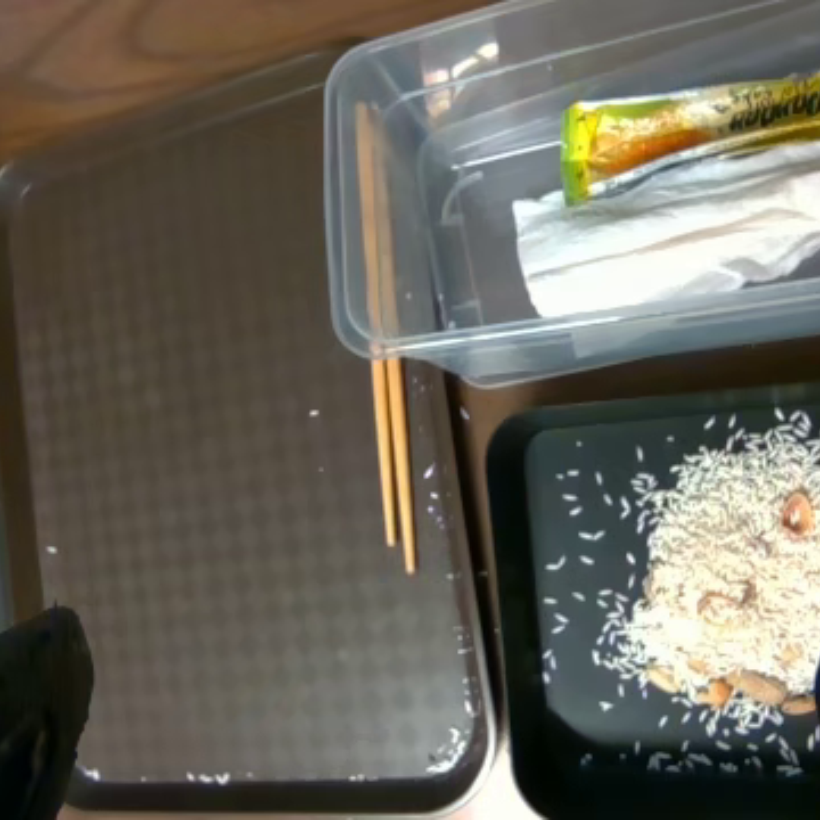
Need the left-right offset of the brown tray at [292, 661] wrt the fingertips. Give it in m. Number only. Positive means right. -0.085
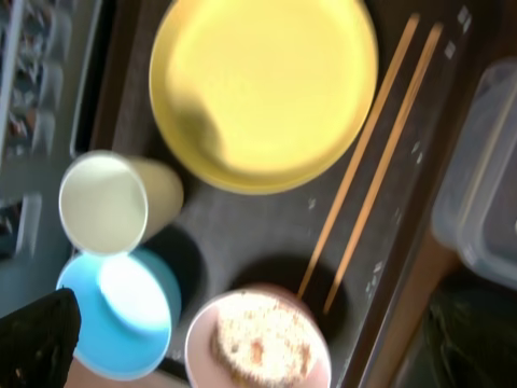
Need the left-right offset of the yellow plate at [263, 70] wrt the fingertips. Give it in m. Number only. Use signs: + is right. 0.012
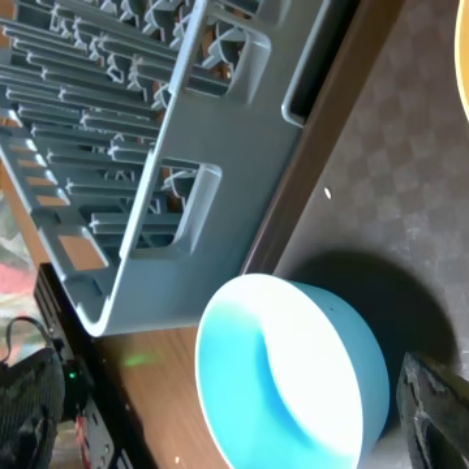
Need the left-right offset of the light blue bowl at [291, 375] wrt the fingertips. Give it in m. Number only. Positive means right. 0.040
